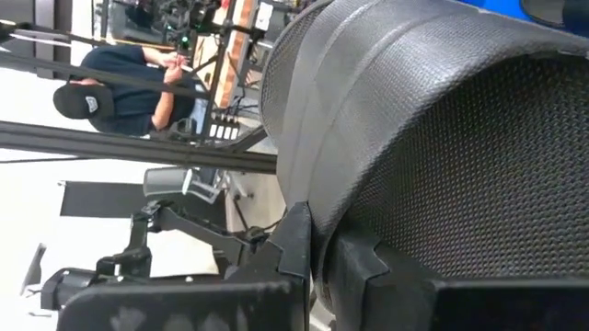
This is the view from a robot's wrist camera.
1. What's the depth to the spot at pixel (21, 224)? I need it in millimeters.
About 2832 millimeters
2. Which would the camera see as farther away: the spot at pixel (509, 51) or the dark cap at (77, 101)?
The dark cap at (77, 101)
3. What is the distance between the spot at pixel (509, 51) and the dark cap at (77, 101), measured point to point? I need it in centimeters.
About 184.2 centimeters
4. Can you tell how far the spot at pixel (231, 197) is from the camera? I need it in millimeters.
About 3494 millimeters
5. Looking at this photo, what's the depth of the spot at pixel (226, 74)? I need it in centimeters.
About 153.2 centimeters
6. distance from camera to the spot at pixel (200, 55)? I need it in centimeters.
About 169.9 centimeters
